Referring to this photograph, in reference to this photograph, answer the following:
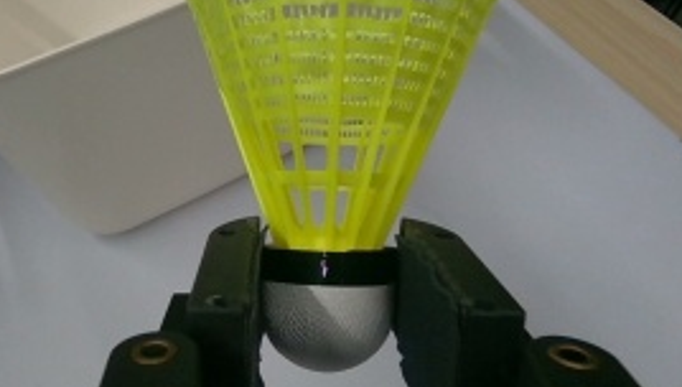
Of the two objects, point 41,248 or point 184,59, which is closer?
point 184,59

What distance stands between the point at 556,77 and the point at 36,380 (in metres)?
0.364

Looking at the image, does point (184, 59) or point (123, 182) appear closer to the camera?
point (184, 59)

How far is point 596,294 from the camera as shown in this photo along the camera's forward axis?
30.6cm

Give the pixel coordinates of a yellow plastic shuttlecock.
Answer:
[334, 95]

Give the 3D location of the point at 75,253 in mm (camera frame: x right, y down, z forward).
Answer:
(-158, 35, 309)

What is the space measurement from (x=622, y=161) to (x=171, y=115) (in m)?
0.263

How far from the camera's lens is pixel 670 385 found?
28.3cm

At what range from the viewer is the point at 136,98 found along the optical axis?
0.232 meters

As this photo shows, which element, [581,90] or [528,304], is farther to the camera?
[581,90]

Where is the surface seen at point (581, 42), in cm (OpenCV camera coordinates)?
(17.3, -11.0, 43.3)

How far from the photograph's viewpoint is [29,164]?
236 millimetres

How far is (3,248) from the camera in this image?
1.018 feet

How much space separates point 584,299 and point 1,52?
37.1 cm

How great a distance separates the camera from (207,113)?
266mm

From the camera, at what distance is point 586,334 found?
0.967 feet

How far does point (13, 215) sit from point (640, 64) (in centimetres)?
43.7

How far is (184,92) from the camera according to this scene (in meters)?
0.246

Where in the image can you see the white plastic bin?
(41, 57)
